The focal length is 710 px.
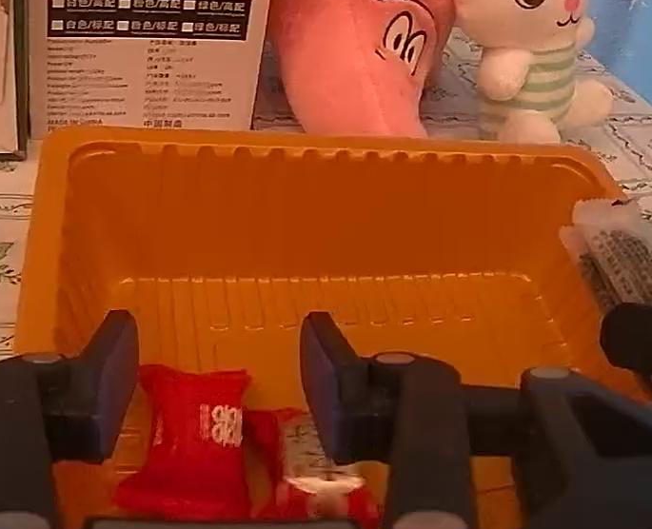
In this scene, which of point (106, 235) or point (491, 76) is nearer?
point (106, 235)

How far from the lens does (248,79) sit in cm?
40.1

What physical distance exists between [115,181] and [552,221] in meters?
0.22

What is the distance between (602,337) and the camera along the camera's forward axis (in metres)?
0.20

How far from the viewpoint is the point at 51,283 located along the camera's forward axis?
22.2cm

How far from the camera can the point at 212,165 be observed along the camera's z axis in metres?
0.30

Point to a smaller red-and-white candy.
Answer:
(323, 481)

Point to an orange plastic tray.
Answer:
[337,220]

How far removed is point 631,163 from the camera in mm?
501

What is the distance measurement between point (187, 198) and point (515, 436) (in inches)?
9.10

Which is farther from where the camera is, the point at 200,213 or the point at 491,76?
the point at 491,76

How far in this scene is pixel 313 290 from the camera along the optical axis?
13.38 inches

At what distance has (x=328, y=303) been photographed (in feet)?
1.10

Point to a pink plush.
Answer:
(365, 29)

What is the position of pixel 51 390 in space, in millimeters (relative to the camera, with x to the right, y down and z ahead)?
(-38, 19, 95)

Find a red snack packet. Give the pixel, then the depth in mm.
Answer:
[194, 443], 237 mm

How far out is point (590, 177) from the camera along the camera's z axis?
1.135ft

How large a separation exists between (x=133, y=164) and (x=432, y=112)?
0.26 m

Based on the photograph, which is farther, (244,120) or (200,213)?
(244,120)

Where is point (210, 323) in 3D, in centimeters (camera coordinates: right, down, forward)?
(-5.0, 2.6, 31.1)

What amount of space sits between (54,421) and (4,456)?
1.9 cm

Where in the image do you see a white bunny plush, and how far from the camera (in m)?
[527,20], 0.403 m
